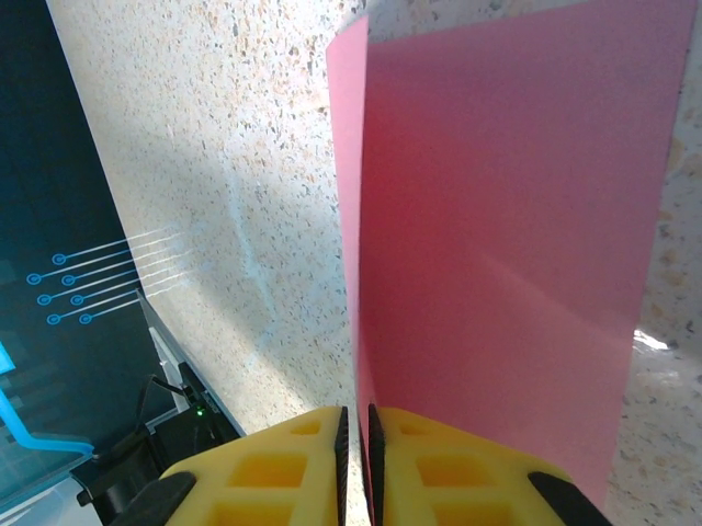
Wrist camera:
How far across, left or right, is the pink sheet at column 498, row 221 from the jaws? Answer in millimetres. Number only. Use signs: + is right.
35
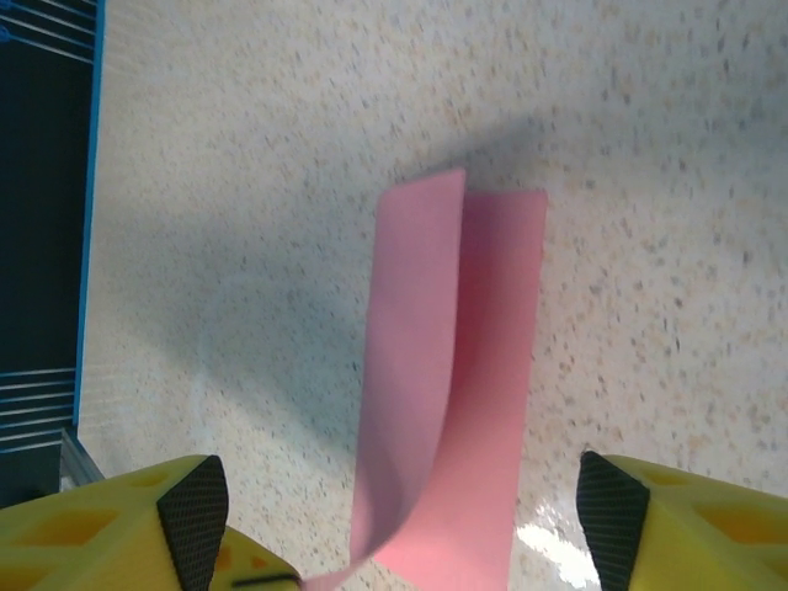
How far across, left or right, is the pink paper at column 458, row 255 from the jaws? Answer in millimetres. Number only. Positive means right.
26
